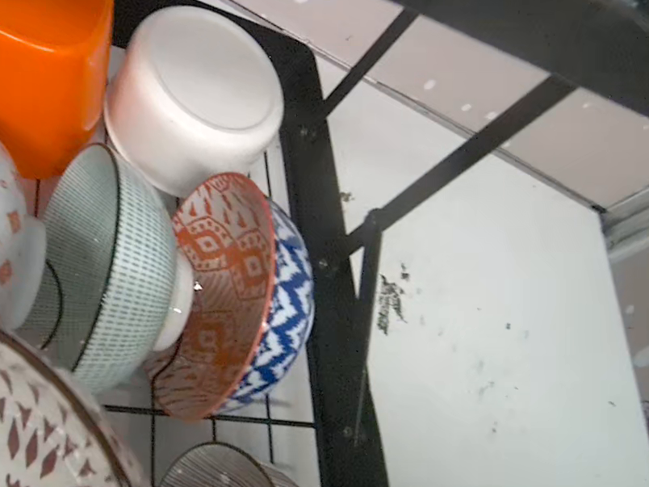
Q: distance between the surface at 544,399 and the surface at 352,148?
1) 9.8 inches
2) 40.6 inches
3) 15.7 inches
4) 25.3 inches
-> 1
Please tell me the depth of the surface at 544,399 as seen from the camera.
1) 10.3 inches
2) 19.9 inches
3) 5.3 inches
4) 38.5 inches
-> 2
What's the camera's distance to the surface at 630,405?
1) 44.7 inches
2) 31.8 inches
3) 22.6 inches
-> 3
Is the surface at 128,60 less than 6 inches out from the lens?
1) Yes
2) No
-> 2
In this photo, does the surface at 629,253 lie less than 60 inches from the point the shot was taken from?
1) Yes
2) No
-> 1
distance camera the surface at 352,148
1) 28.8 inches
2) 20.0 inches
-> 2
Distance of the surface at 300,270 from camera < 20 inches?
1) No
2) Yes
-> 2
